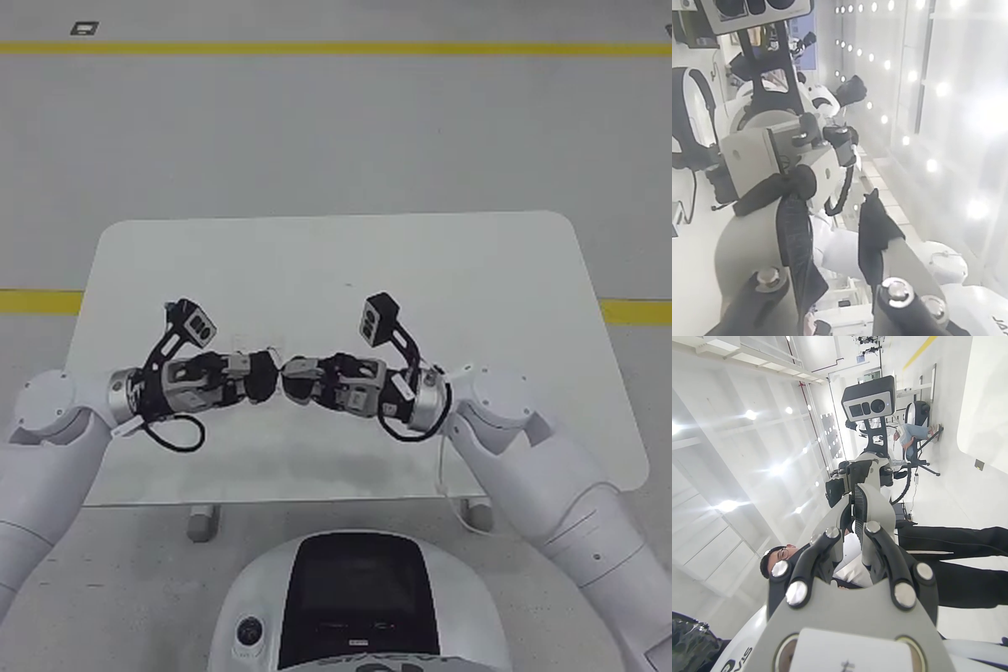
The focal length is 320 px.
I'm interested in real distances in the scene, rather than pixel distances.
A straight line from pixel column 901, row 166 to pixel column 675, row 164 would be 18 ft long.
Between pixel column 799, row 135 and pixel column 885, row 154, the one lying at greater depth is pixel column 885, row 154.
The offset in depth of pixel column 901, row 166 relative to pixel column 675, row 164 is 16 ft.
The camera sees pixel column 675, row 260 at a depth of 8 ft.
